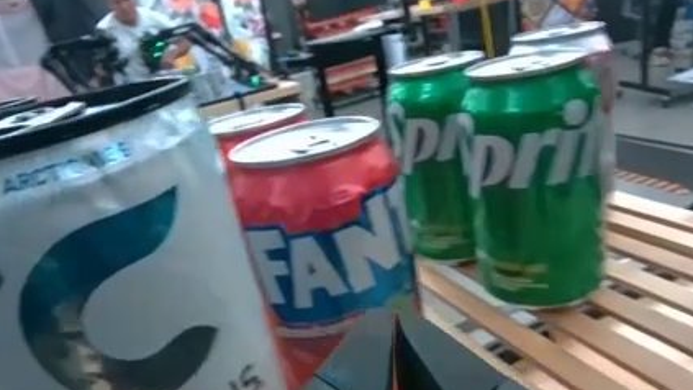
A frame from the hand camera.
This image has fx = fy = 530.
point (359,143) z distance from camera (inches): 6.9
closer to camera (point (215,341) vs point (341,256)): point (215,341)
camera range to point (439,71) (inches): 11.6
